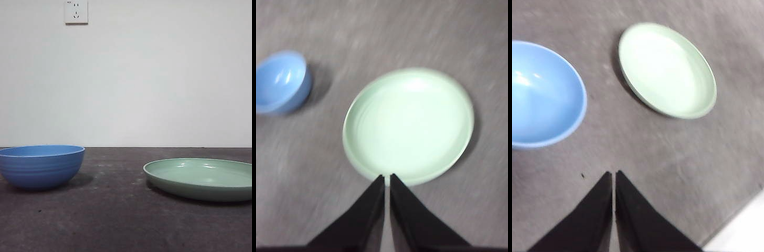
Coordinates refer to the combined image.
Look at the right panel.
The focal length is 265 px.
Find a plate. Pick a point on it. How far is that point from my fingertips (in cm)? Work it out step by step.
Where the fingertips would meet: at (616, 179), depth ~ 12.3 cm
Plate: at (668, 69), depth ~ 49.9 cm
Forward = object depth - fingertip depth = 49.9 - 12.3 = 37.6 cm
Right of the fingertips ~ 10.0 cm
Down from the fingertips ~ -11.4 cm
Straight-line distance = sqrt(forward**2 + right**2 + down**2) = sqrt(37.6**2 + 10.0**2 + (-11.4)**2) = 40.5 cm
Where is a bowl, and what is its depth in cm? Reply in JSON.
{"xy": [521, 93], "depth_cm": 34.0}
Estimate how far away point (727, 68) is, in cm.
59.5
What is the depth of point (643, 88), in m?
0.45
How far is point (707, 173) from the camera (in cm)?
42.6
